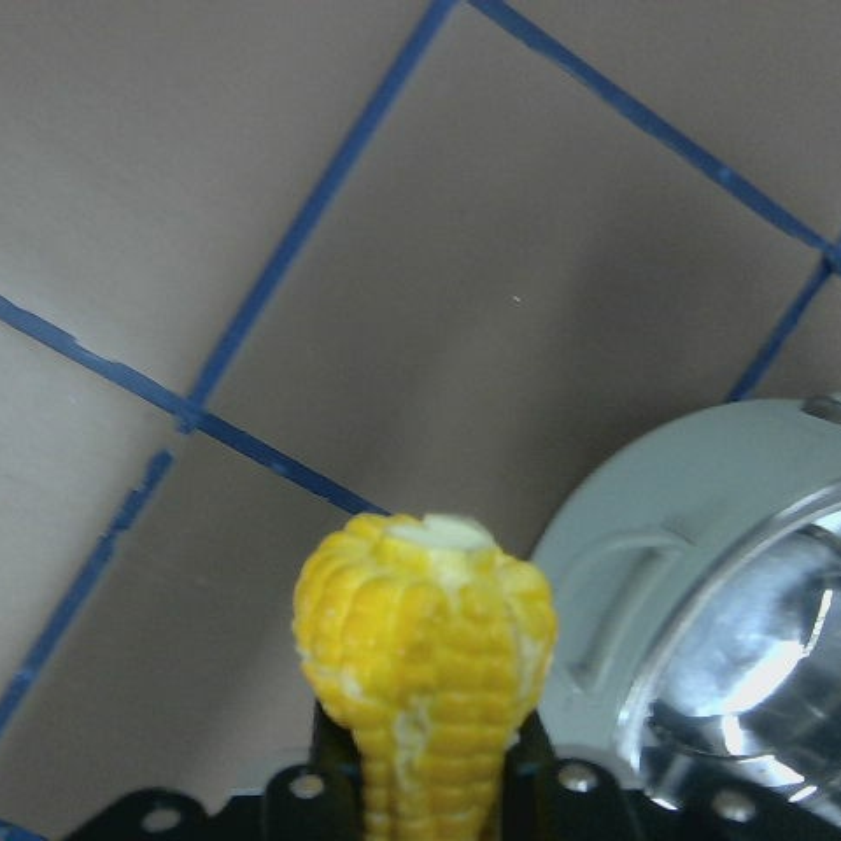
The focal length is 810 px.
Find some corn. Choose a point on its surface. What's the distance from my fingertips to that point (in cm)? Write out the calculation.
Where the fingertips would meet: pixel (416, 714), depth ≈ 16.0 cm
Corn: pixel (424, 629), depth ≈ 12.1 cm
Ahead = object depth − fingertip depth = 12.1 − 16.0 = -3.9 cm
Right of the fingertips ≈ -0.2 cm
Down from the fingertips ≈ -2.7 cm
Total distance = √(ahead² + right² + down²) = √((-3.9)² + (-0.2)² + (-2.7)²) = 4.7 cm
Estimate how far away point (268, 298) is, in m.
0.380
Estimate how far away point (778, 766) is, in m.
0.390
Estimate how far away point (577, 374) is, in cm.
41.8
